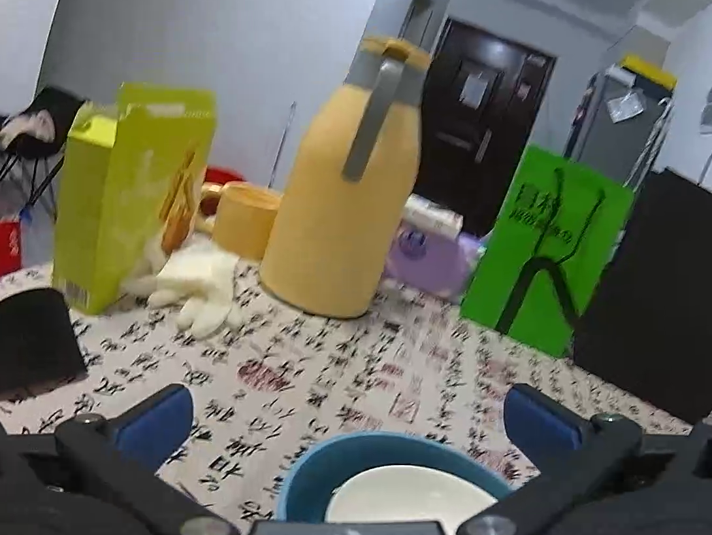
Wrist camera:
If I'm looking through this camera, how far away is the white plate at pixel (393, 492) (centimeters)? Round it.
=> The depth of the white plate at pixel (393, 492) is 25 cm.
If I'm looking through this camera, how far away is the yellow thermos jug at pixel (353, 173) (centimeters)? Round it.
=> The depth of the yellow thermos jug at pixel (353, 173) is 50 cm.
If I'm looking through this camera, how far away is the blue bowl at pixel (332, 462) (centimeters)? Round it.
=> The depth of the blue bowl at pixel (332, 462) is 26 cm.
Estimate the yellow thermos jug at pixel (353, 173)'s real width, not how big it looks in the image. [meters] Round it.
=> The physical width of the yellow thermos jug at pixel (353, 173) comes out to 0.14 m.
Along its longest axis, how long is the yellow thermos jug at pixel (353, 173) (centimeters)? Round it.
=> The estimate for the length of the yellow thermos jug at pixel (353, 173) is 32 cm.
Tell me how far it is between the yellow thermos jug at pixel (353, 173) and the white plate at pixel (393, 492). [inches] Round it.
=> Between the yellow thermos jug at pixel (353, 173) and the white plate at pixel (393, 492), the distance is 13 in.
